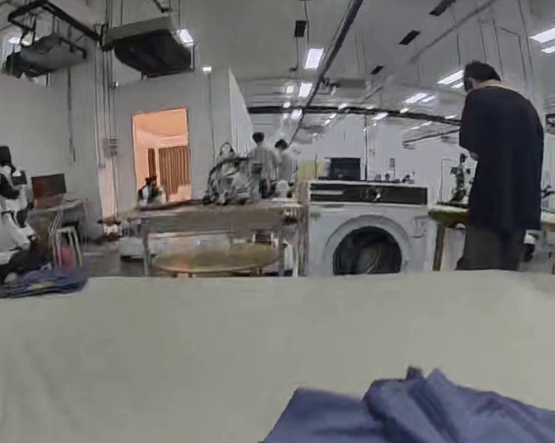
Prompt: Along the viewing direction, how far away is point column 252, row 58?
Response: about 28.6 ft

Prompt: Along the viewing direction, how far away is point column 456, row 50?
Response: about 21.6 ft

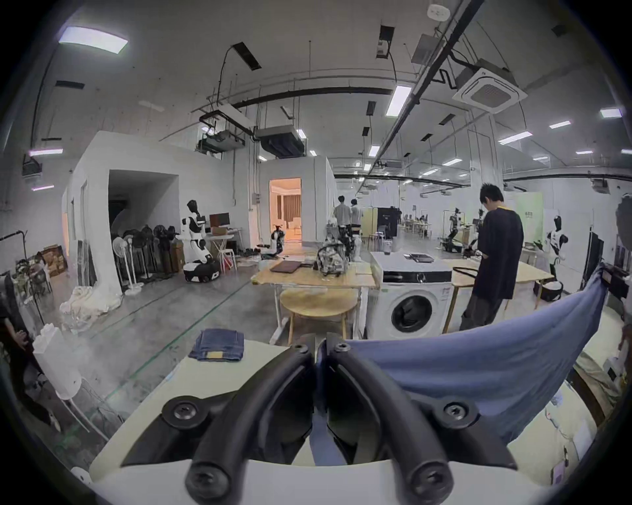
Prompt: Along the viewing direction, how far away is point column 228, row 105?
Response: about 8.5 ft

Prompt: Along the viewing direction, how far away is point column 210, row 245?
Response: about 13.4 ft

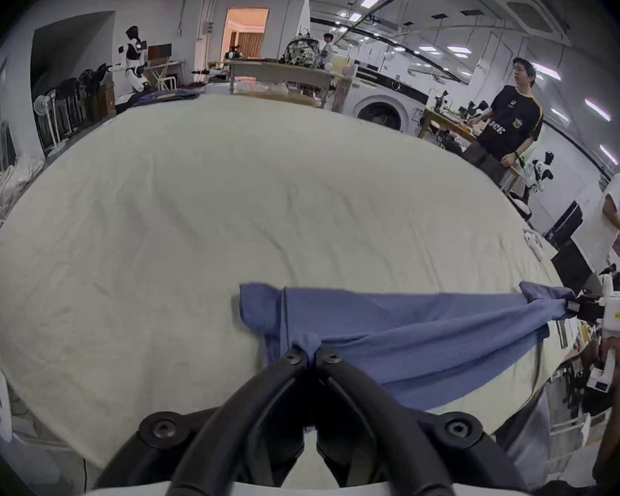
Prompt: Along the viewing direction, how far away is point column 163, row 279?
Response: about 0.6 ft

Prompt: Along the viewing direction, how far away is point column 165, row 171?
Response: about 0.9 ft

